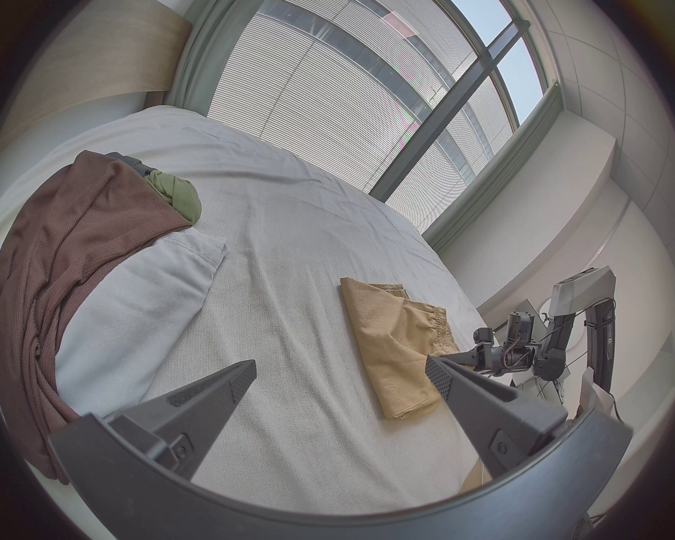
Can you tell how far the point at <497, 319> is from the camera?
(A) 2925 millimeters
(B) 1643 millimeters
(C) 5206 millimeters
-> (B) 1643 millimeters
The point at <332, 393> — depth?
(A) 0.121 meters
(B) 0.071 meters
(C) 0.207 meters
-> (C) 0.207 meters
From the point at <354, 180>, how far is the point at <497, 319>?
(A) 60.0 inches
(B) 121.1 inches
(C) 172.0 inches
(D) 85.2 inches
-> (D) 85.2 inches
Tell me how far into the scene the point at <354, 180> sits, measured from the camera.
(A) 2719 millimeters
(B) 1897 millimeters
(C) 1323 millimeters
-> (C) 1323 millimeters
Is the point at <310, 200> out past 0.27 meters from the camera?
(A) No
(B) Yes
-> (B) Yes
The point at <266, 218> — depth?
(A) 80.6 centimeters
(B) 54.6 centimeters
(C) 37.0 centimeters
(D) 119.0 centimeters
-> (C) 37.0 centimeters
